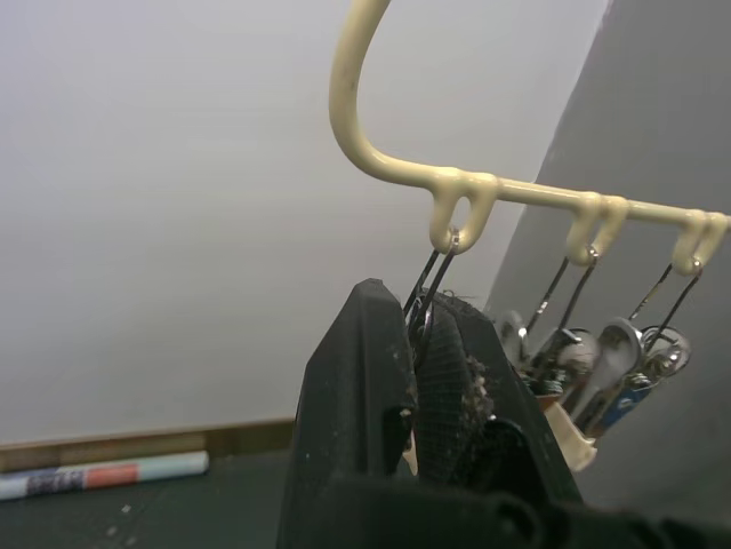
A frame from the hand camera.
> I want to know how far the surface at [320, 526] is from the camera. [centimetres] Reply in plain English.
The distance from the camera to the surface at [320, 526] is 4.7 centimetres.
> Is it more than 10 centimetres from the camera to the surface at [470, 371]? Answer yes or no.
no
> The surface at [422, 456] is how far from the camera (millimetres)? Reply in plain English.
From the viewpoint of this photo, the surface at [422, 456] is 75 millimetres away.
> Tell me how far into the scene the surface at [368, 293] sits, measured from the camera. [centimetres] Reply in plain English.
The estimated depth of the surface at [368, 293] from the camera is 8.4 centimetres.
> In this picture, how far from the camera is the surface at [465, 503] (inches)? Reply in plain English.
The distance from the camera to the surface at [465, 503] is 2.0 inches.
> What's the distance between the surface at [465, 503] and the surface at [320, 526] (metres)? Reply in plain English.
As the crow flies, the surface at [465, 503] to the surface at [320, 526] is 0.016 metres.
